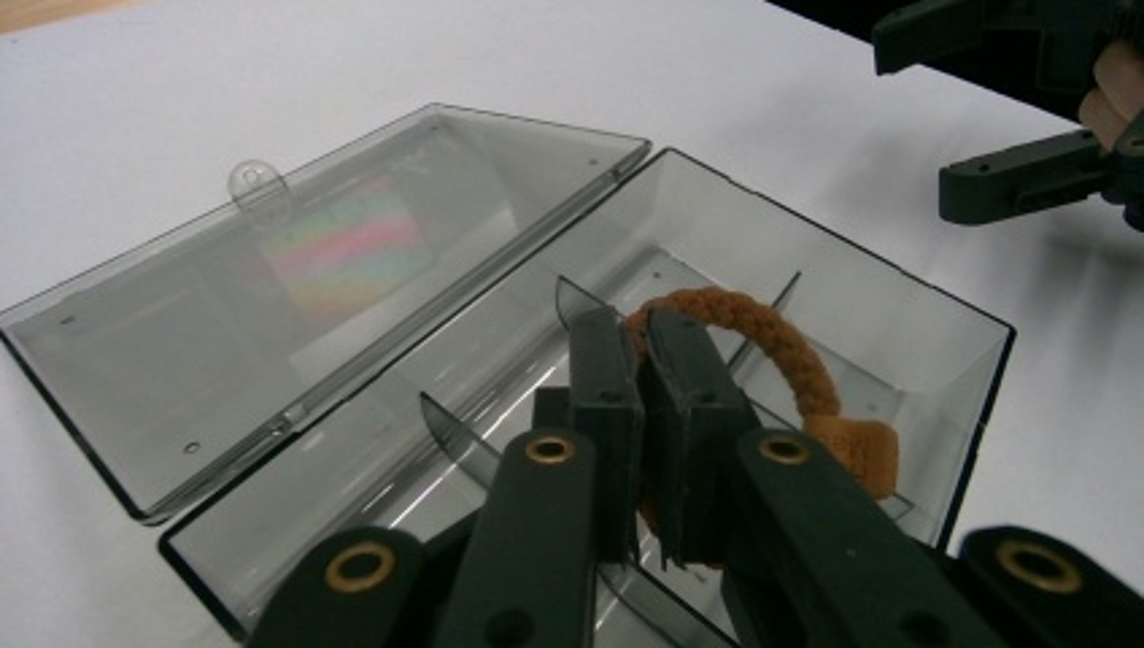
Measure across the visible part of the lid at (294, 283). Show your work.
Actual span ≈ 21.6 cm
Edges: (68, 426), (547, 125)
Span in the image = √((547 − 68)² + (426 − 125)²) = 566 px
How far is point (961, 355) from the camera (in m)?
0.180
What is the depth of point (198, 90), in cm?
27.0
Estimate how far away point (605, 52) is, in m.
0.337
